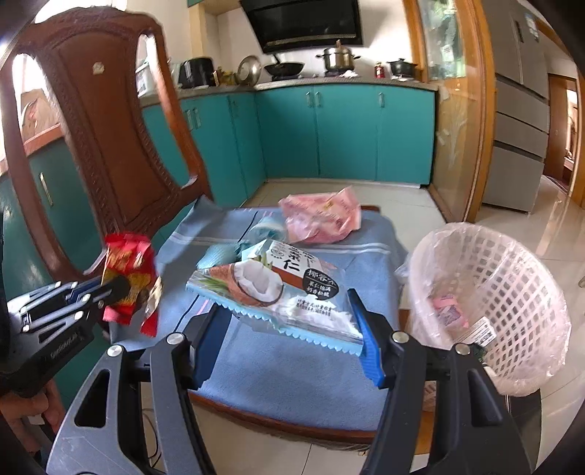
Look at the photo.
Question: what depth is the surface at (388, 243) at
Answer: 0.344 metres

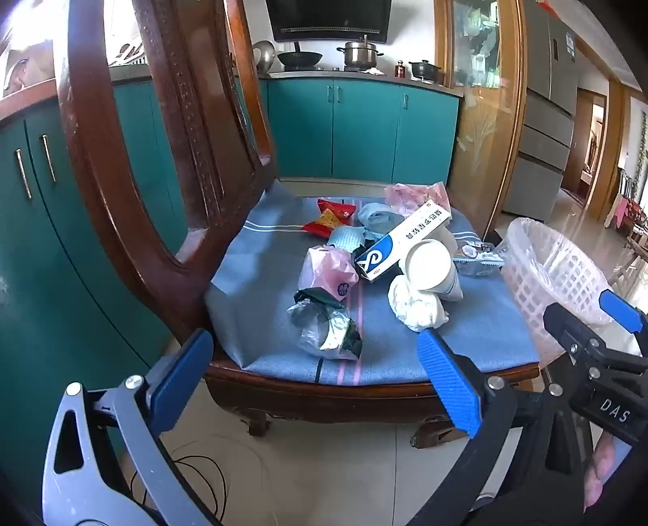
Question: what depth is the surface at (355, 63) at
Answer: 1.293 metres

